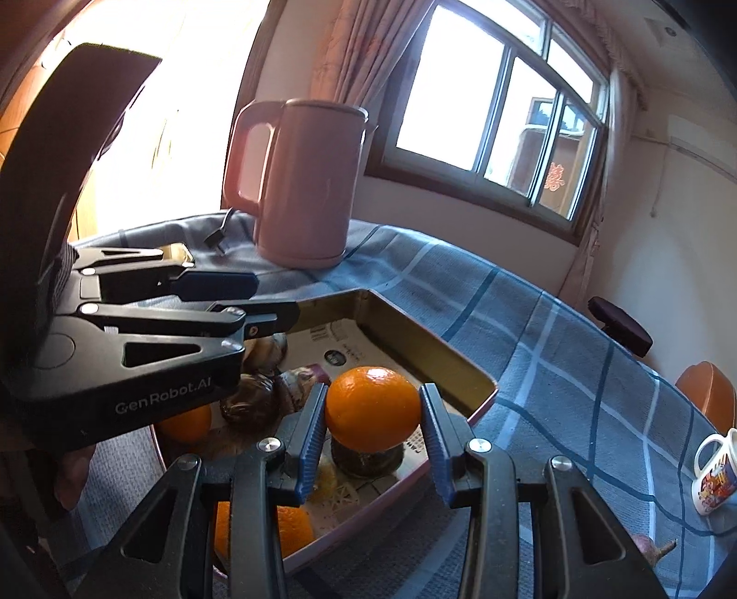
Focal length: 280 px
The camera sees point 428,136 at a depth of 109 cm.
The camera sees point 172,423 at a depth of 11 cm.
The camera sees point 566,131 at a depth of 128 cm.
